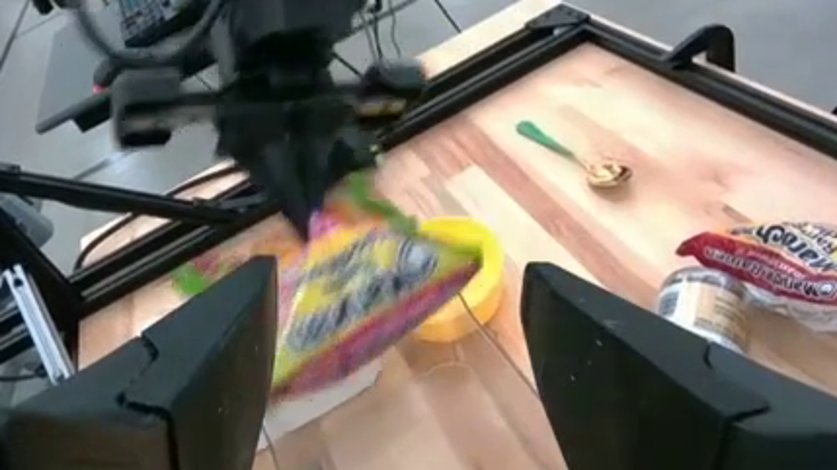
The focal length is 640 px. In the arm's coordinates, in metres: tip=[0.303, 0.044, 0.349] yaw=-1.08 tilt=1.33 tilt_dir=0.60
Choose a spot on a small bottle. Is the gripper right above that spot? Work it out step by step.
Small bottle: pixel (701, 303)
Going straight down, the gripper lands: below the picture
Gap right in the picture ~ 0.121 m
Gap up in the picture ~ 0.215 m
Picture right, in the arm's axes = (cos(yaw), sin(yaw)) = (cos(-1.08), sin(-1.08)) = (0.471, -0.882)
Picture up, in the arm's axes = (-sin(yaw), cos(yaw)) = (0.882, 0.471)
Move = gap right * picture right + gap up * picture up = 0.121 * (0.471, -0.882) + 0.215 * (0.882, 0.471) = (0.247, -0.005) m
Goal = tip + move = (0.303, 0.044) + (0.247, -0.005) = (0.550, 0.039) m
Distance to move = sqrt(0.247**2 + (-0.005)**2) = 0.247 m
Lined up (within 0.02 m)? 0.247 >= 0.02, so no
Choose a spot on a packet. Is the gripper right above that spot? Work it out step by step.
Packet: pixel (822, 274)
Going straight down, the gripper lands: below the picture
Gap right in the picture ~ 0.191 m
Gap up in the picture ~ 0.207 m
Picture right, in the arm's axes = (cos(yaw), sin(yaw)) = (cos(-1.08), sin(-1.08)) = (0.471, -0.882)
Picture up, in the arm's axes = (-sin(yaw), cos(yaw)) = (0.882, 0.471)
Move = gap right * picture right + gap up * picture up = 0.191 * (0.471, -0.882) + 0.207 * (0.882, 0.471) = (0.273, -0.071) m
Goal = tip + move = (0.303, 0.044) + (0.273, -0.071) = (0.576, -0.027) m
Distance to move = sqrt(0.273**2 + (-0.071)**2) = 0.282 m
Lined up (within 0.02 m)? 0.282 >= 0.02, so no
